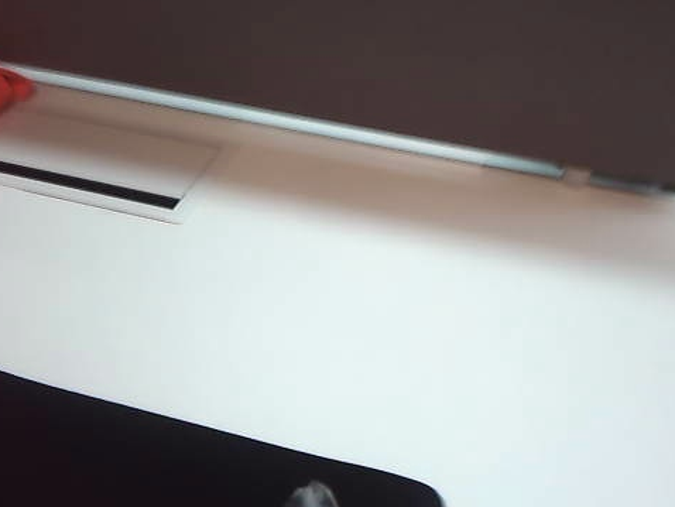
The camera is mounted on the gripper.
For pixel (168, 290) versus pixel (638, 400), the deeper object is pixel (168, 290).
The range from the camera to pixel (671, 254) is 49.4 centimeters.
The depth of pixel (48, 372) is 41.9 centimeters.
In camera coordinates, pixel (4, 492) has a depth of 35.7 centimeters.
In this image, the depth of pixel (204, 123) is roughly 63.0 centimeters.
